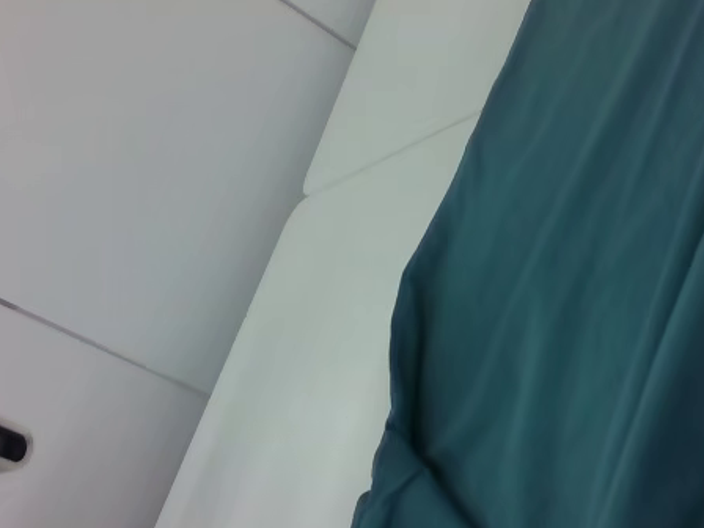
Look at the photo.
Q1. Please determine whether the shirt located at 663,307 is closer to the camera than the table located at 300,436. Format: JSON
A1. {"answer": true}

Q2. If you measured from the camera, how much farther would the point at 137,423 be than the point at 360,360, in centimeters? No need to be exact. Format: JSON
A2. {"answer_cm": 27}

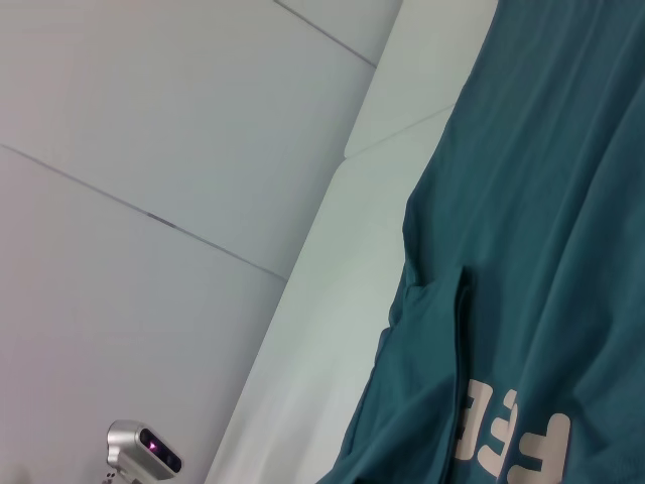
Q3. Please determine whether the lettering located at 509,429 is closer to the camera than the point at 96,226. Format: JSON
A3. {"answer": true}

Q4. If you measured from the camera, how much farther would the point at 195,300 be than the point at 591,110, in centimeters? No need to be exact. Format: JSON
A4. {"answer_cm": 49}

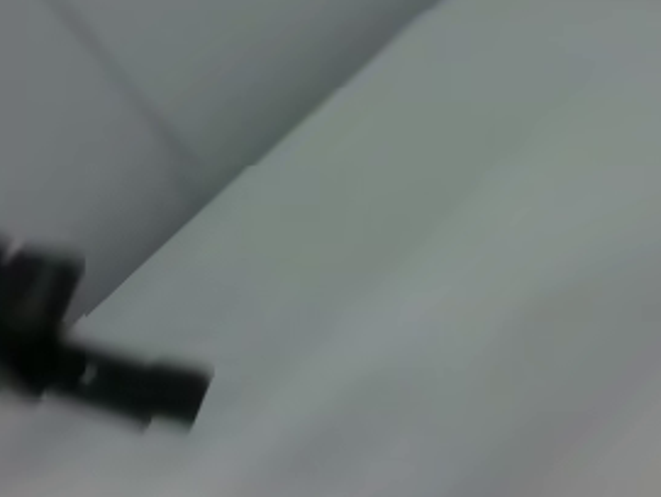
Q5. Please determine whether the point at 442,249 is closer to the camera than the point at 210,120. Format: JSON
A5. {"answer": true}

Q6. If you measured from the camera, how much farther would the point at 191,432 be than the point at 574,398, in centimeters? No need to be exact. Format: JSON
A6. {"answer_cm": 14}

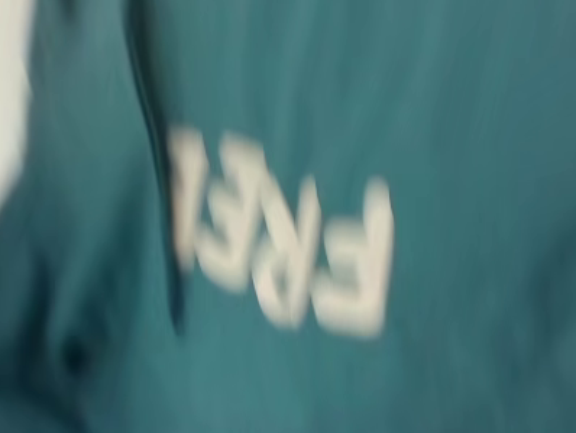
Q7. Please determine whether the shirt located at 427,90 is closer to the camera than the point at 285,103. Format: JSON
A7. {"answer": true}

